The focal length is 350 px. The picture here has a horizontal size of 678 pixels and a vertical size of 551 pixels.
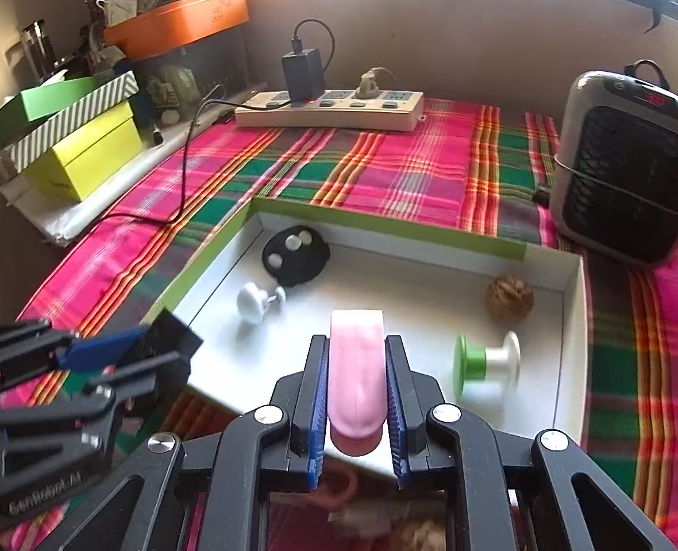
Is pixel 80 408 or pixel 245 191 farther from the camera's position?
pixel 245 191

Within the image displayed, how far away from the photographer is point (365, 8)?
43.1 cm

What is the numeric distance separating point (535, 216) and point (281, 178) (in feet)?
0.783

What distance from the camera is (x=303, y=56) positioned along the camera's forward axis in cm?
37.0

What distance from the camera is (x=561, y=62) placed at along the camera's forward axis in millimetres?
350

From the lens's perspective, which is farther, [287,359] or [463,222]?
[463,222]

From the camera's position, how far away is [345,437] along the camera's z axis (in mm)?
91

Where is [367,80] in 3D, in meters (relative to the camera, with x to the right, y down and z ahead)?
(0.034, -0.240, 0.389)

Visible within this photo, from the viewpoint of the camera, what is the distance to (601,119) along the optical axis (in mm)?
156

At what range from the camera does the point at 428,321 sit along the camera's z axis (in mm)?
205

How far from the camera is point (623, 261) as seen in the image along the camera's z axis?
0.200m

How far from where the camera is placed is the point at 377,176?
12.42 inches

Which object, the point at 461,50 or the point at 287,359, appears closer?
the point at 287,359

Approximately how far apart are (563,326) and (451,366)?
0.250ft

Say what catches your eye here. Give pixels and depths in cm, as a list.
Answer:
- pink tape roll (355,372): 10.2 cm

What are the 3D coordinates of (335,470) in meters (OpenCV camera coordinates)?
(-0.002, 0.088, 0.143)

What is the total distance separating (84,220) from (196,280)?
0.291m

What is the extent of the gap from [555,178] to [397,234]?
12.6 centimetres
